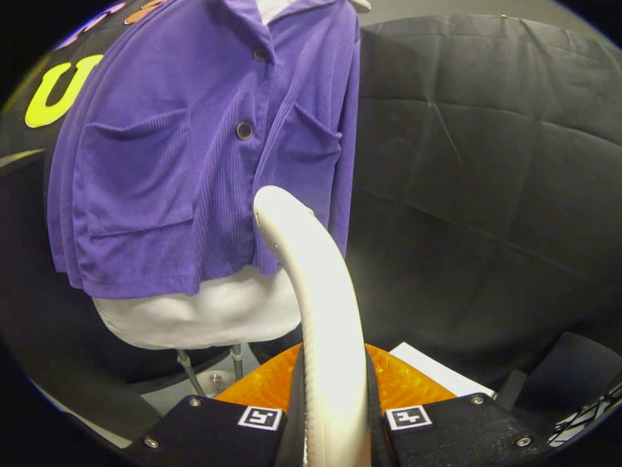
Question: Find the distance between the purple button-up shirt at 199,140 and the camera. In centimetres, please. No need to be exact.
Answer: 23 cm

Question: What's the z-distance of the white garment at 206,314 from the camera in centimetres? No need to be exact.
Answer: 30 cm

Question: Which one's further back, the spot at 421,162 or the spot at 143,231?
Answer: the spot at 421,162

